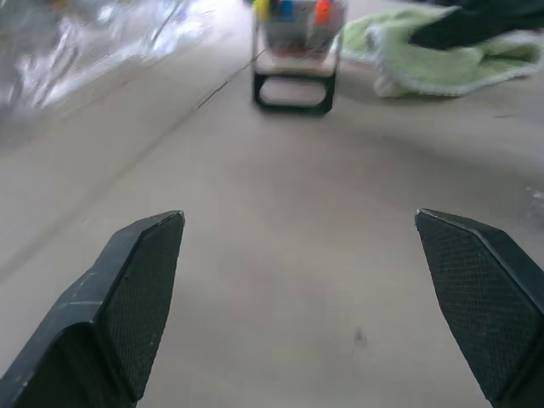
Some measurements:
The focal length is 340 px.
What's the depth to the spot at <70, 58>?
0.289 m
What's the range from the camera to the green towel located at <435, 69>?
0.329 m
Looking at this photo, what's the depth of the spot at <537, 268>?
0.064 m
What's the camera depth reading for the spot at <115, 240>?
0.073 m
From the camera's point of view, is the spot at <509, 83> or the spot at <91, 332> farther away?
the spot at <509, 83>
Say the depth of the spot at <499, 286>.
0.065 m
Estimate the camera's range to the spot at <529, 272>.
0.063 m
